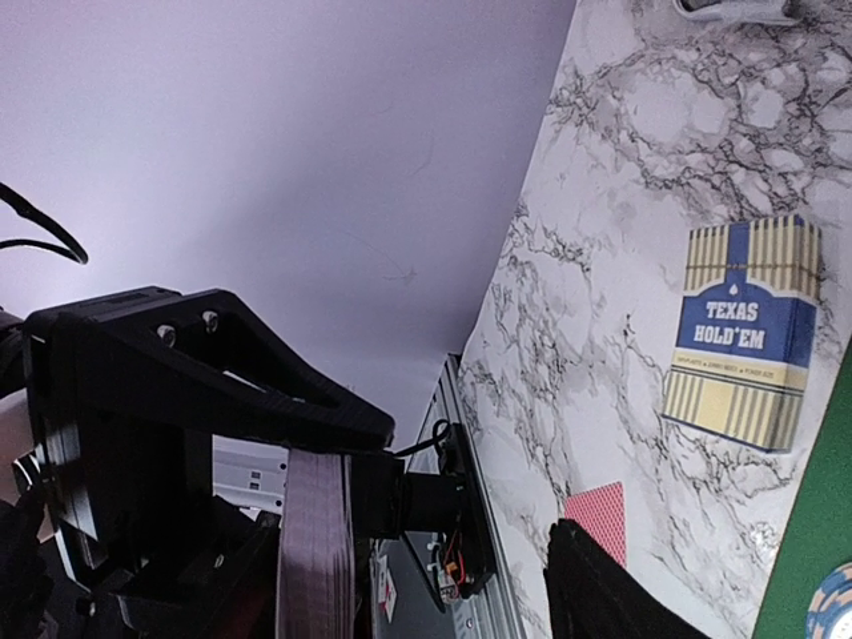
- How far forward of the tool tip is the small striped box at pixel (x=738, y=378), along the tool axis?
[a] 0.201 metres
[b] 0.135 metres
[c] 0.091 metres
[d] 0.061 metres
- d
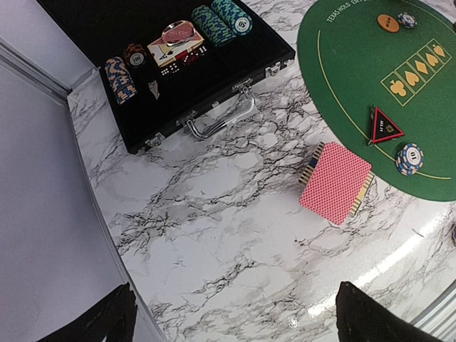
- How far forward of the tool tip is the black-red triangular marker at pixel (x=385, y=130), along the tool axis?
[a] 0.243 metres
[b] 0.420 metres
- a
